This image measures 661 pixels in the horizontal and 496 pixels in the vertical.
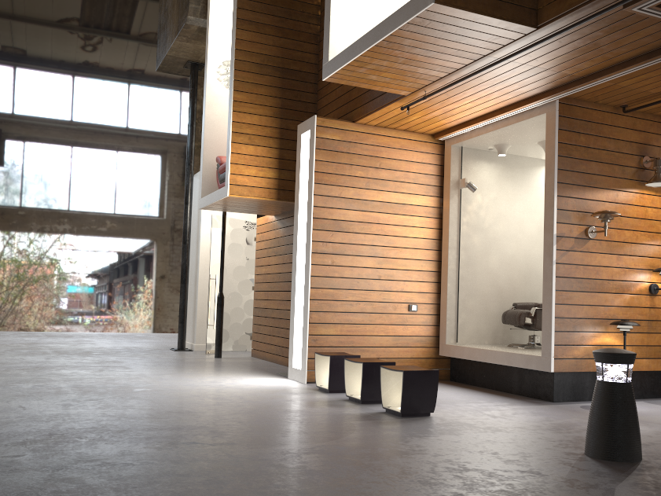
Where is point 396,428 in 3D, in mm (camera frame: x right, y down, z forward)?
(496, 1358, 5185)

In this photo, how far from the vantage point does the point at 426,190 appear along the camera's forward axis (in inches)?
340

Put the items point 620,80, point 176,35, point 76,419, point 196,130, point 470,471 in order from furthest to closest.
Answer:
point 196,130 > point 176,35 > point 620,80 > point 76,419 > point 470,471

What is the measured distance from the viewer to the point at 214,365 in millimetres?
9725

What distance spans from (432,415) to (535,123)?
11.3 ft

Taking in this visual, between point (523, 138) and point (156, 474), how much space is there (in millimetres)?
6014

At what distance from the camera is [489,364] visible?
26.0 ft

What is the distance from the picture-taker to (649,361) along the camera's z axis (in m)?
7.23

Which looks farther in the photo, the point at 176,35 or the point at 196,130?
the point at 196,130

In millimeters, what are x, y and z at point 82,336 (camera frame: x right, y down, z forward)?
(-5467, 1943, 15446)

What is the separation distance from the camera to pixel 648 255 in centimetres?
731

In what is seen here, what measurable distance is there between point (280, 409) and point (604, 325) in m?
3.44

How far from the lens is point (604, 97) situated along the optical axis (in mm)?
6928

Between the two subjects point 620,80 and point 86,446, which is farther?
point 620,80

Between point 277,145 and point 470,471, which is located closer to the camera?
point 470,471

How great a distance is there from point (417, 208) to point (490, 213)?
38.7 inches

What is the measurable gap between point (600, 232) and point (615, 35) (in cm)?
215

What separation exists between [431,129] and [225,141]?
3374mm

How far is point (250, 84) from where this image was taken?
9039 millimetres

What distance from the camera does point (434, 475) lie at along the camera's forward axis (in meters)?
3.79

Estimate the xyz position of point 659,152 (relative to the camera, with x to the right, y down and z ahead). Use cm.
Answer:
(355, -103, 745)

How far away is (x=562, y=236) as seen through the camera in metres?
6.85

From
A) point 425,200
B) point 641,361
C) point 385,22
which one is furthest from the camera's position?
point 425,200
